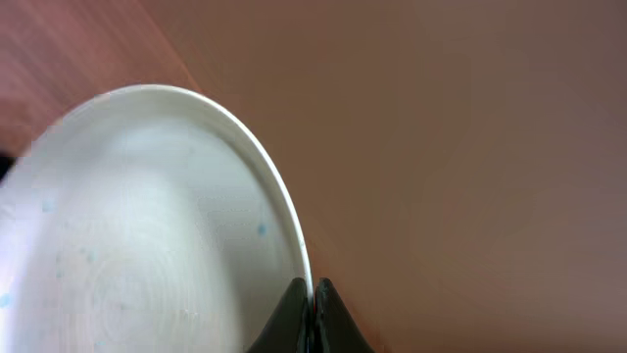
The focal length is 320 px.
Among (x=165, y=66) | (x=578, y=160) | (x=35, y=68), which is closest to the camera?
(x=35, y=68)

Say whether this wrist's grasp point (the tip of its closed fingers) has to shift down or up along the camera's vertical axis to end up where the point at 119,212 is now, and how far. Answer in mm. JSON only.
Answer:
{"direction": "up", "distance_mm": 21}

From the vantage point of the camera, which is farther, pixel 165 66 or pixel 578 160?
pixel 165 66

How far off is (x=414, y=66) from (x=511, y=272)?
42.5 cm

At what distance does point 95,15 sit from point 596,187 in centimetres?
77.8

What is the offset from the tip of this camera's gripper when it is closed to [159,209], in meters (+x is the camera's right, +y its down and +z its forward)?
(-0.054, -0.023, 0.018)

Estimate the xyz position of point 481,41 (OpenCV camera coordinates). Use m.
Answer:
(0.231, -0.180, 0.425)

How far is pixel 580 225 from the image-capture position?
1.661ft

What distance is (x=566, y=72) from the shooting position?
0.412m

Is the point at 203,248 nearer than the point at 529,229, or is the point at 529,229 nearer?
the point at 203,248

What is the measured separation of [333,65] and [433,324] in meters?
0.600

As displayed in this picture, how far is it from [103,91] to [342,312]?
0.465 metres

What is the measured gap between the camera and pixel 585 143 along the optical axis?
445 millimetres

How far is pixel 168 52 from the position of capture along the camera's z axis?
0.552m

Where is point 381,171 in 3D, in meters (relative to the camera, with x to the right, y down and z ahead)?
(0.126, -0.007, 0.564)

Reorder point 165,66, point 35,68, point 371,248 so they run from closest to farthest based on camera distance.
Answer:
point 35,68 → point 165,66 → point 371,248

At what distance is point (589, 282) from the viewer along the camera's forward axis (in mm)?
551

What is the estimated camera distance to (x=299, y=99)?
1.770 ft

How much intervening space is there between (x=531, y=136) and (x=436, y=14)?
22.6cm

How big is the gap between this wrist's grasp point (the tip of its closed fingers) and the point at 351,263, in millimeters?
623

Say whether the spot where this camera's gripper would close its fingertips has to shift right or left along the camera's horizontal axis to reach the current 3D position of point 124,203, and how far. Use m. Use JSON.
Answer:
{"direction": "left", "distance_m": 0.068}

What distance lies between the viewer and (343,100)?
0.521 meters

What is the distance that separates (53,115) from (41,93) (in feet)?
0.085

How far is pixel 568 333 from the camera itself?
61.7 cm

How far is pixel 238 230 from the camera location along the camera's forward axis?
10.5 centimetres

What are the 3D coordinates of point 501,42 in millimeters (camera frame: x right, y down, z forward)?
(254, -176, 419)

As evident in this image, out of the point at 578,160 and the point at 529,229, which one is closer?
the point at 578,160
